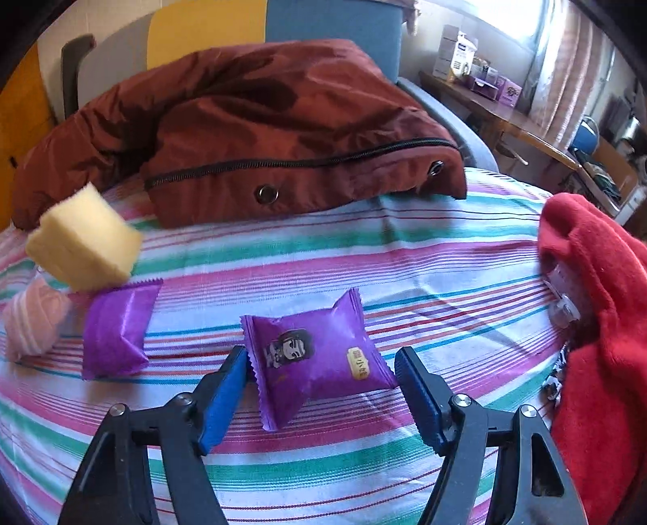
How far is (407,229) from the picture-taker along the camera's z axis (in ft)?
0.574

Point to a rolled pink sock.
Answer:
(31, 322)

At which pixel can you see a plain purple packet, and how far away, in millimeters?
[117,328], 95 millimeters

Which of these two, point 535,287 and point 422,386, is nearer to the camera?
point 422,386

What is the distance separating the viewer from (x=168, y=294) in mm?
139

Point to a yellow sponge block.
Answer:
(84, 242)

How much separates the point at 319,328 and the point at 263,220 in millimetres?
99

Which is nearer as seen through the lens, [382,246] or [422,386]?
[422,386]

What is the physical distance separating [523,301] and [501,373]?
0.069 meters

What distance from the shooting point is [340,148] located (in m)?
0.170

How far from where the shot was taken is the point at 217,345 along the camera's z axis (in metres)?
0.125

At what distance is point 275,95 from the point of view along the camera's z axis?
14.3cm

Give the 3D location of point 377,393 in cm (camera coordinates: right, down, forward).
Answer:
(2.8, 5.7, 11.7)

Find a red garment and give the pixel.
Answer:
(603, 322)

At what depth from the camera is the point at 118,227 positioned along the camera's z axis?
0.411ft

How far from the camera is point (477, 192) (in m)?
0.214

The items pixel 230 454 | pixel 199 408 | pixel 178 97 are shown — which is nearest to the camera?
pixel 199 408

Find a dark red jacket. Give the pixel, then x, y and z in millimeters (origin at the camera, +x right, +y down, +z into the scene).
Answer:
[251, 133], at (-53, -111, 156)

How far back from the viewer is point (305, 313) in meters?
0.116

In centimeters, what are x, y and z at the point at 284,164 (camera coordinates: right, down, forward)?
(-2.7, -8.5, 16.4)

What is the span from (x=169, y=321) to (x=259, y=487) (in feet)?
0.352

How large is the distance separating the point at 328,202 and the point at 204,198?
89 mm
